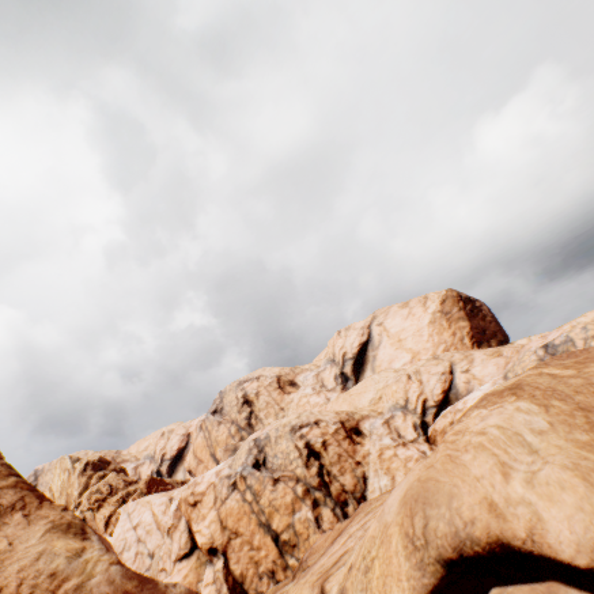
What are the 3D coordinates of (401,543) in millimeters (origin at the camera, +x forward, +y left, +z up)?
(8437, -2069, -4968)

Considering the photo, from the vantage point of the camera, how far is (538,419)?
7.94 metres

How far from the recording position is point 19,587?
17237 mm

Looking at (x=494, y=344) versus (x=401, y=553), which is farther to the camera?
(x=494, y=344)

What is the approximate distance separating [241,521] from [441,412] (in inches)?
918

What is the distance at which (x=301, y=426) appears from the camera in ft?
144

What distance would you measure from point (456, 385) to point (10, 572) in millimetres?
41545

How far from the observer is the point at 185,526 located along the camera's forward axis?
45.2 metres

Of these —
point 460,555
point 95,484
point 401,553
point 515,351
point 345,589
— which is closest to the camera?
point 460,555

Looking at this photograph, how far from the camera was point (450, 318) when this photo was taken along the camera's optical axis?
74939 millimetres

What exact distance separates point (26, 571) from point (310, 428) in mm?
28929

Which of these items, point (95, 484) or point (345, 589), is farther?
point (95, 484)

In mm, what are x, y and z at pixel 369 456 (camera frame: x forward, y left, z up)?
(42445, -7014, -16062)

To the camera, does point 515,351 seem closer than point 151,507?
Yes

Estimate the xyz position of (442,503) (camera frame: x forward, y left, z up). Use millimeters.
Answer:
(8154, -2739, -3983)

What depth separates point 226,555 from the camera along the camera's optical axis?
127ft

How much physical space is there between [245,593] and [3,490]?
24991 millimetres

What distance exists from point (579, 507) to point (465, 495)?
73.4 inches

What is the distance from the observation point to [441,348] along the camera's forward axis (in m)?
72.8

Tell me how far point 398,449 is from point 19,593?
33.7m

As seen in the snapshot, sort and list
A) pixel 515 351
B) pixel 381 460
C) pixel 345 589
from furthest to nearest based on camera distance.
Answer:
pixel 515 351 → pixel 381 460 → pixel 345 589

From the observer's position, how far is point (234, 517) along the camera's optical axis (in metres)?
39.9

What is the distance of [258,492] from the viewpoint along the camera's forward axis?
39.8 meters
